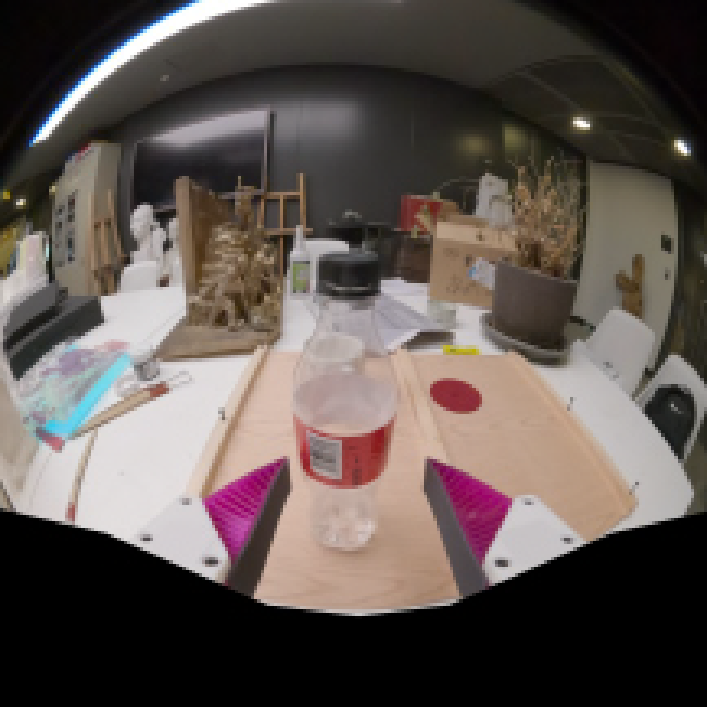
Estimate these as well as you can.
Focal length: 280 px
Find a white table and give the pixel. (141, 451)
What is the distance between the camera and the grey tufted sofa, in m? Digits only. not in frame
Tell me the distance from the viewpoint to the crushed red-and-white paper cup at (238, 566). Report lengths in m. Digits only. crushed red-and-white paper cup not visible
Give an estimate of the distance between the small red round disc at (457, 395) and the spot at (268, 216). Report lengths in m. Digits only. 2.298
